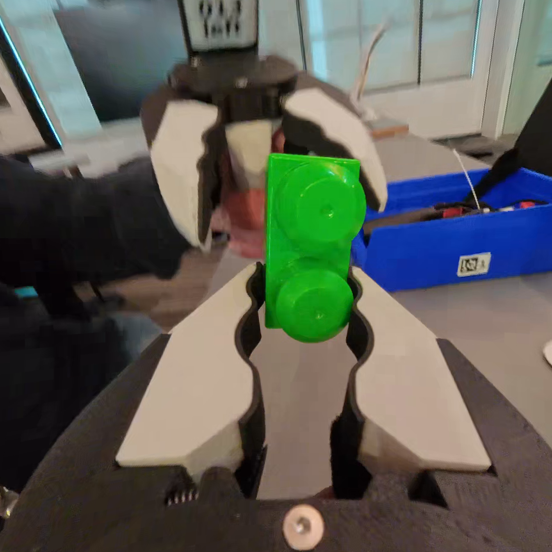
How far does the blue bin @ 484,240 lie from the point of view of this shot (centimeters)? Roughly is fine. 41 centimeters
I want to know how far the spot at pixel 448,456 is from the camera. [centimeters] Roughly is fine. 6 centimeters
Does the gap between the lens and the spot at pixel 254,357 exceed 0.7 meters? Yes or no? No
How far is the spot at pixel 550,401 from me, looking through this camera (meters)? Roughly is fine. 0.26 meters
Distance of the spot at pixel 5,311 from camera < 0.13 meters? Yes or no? No
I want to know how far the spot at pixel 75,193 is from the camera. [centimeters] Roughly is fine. 32 centimeters
